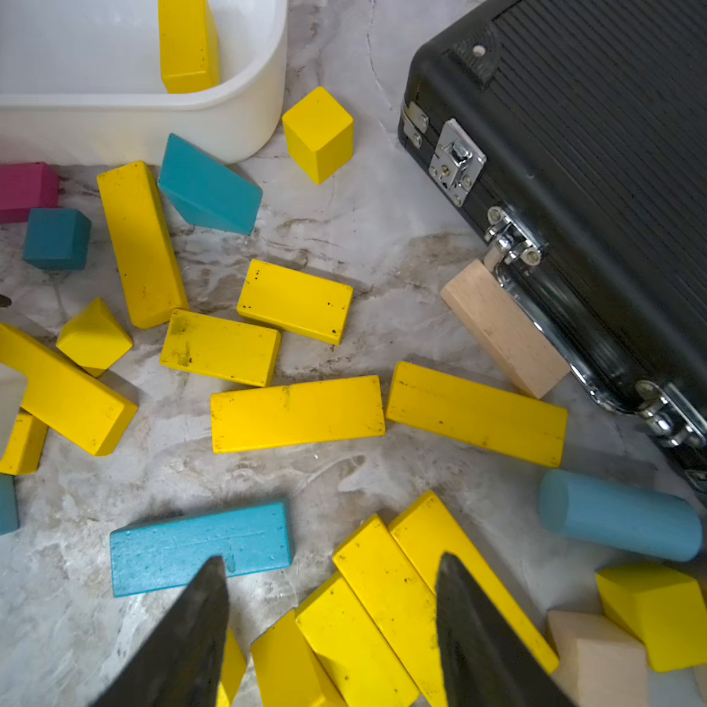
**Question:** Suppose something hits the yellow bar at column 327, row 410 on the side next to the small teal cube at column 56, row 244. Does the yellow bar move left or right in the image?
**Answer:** right

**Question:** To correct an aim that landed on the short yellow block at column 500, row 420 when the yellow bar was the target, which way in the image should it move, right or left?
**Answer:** left

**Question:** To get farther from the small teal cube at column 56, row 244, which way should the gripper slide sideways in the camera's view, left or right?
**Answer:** right

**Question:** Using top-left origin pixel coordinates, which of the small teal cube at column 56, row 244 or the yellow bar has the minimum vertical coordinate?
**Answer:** the small teal cube

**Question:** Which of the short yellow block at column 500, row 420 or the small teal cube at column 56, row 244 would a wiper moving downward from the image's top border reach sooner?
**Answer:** the small teal cube

